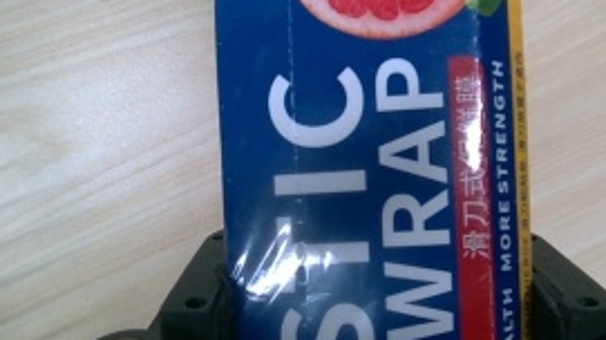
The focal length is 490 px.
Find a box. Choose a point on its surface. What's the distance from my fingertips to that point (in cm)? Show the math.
Where the fingertips would meet: pixel (366, 262), depth ≈ 11.4 cm
Box: pixel (374, 177), depth ≈ 7.8 cm
Ahead = object depth − fingertip depth = 7.8 − 11.4 = -3.6 cm
Right of the fingertips ≈ -0.2 cm
Down from the fingertips ≈ -1.6 cm
Straight-line distance = √(ahead² + right² + down²) = √((-3.6)² + (-0.2)² + (-1.6)²) = 3.9 cm
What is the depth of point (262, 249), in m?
0.081
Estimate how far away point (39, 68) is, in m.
0.178
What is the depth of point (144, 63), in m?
0.185
